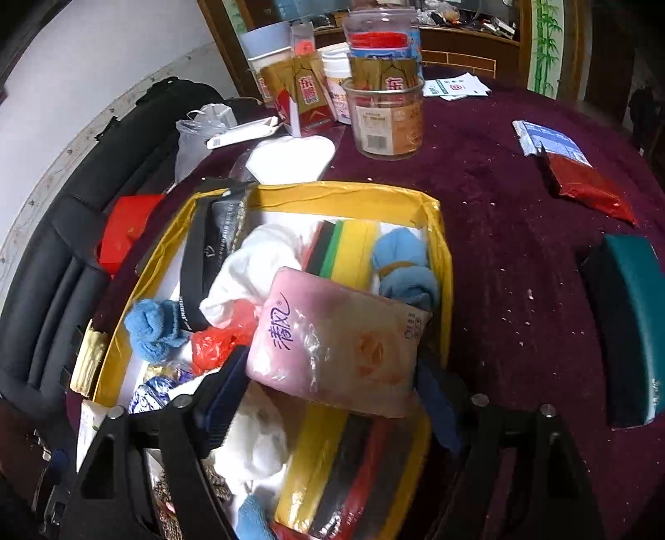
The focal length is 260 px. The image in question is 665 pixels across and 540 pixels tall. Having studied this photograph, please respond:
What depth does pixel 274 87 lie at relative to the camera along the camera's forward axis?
24.6cm

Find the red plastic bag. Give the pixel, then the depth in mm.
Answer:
(220, 341), 138 mm

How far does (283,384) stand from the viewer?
3.86 inches

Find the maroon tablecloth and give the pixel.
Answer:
(499, 207)

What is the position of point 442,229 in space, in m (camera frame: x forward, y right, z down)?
(0.153, 0.072, -0.033)

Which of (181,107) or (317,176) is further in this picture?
(181,107)

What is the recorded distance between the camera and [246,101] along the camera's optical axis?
0.98 metres

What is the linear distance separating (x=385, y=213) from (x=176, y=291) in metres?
0.19

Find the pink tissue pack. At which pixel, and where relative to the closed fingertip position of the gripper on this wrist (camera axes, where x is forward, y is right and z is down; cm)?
[337, 345], offset (-2.3, 0.1, -0.9)

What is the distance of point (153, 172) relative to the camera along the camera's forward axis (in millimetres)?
828

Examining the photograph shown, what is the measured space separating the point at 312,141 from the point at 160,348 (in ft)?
0.93

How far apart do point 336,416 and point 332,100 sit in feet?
1.12

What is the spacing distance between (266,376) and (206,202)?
0.553ft

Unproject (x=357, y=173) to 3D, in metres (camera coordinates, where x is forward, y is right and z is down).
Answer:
(0.246, 0.026, -0.109)

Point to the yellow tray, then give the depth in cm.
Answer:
(437,215), 15.2 cm

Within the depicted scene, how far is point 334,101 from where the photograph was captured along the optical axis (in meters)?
0.28

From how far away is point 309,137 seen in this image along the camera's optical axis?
0.30 metres

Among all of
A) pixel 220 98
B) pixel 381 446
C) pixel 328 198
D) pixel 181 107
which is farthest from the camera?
pixel 220 98

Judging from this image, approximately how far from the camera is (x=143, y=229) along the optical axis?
28.5cm

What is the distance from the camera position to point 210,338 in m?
0.14

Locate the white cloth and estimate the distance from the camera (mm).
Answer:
(254, 265), 156 mm

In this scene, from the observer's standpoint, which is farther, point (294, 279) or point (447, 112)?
point (447, 112)
